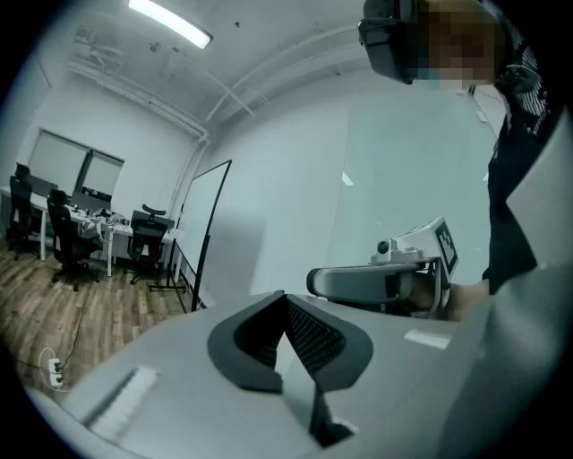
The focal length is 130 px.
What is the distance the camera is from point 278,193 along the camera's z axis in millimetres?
1328

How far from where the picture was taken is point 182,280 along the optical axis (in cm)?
187.4

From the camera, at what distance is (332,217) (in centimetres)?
101.7

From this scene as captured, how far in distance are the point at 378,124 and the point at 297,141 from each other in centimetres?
88.8

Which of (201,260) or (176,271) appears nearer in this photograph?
(201,260)

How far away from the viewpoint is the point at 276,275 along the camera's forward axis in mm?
1119

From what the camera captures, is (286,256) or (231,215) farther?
(231,215)

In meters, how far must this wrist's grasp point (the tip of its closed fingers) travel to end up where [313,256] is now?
0.933

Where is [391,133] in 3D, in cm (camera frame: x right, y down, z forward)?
(93.9, -87.4, 90.9)

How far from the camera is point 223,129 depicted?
241.2cm

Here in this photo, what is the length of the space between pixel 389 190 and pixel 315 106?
1.601 meters

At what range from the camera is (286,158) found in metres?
1.418

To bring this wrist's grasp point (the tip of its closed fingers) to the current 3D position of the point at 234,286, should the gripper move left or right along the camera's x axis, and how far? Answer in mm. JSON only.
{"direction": "left", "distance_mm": 586}

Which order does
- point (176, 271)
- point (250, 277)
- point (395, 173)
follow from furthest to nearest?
point (176, 271)
point (250, 277)
point (395, 173)

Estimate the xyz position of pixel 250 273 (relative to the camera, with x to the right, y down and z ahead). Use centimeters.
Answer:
(-37.6, 44.0, 124.4)

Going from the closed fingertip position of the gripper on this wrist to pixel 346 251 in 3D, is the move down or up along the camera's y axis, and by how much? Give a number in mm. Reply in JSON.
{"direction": "down", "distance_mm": 109}

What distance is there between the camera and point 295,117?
62.85 inches

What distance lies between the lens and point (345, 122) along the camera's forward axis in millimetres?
1184

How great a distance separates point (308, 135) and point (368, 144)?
2.262 feet

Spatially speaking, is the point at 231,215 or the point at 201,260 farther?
the point at 231,215

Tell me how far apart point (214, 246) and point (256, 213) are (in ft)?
2.575

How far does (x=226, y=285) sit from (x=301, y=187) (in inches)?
50.96

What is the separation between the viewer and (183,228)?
4.531 feet

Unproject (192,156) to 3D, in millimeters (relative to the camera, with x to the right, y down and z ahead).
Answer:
(-1859, -1394, 2114)

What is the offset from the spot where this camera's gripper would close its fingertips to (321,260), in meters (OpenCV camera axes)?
(0.235, 0.184, 0.864)

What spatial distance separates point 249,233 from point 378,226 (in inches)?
45.76

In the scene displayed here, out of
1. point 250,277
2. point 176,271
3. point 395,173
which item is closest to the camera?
point 395,173
